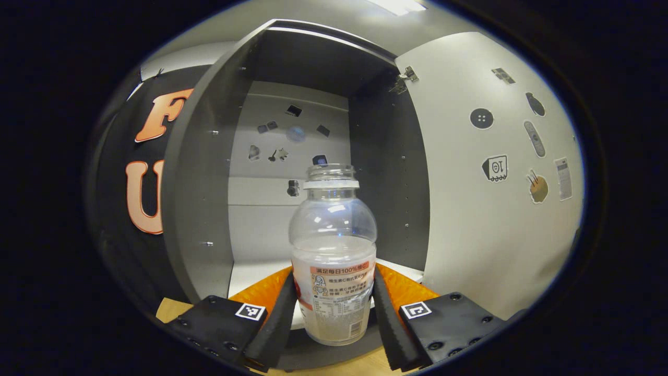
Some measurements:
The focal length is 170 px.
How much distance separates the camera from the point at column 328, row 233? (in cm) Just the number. 9.9
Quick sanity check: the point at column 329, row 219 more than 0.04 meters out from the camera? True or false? true
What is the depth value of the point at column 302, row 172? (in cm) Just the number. 44.5
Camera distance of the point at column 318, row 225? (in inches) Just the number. 4.0
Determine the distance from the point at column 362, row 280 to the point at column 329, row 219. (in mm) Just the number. 53
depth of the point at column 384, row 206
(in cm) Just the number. 39.3
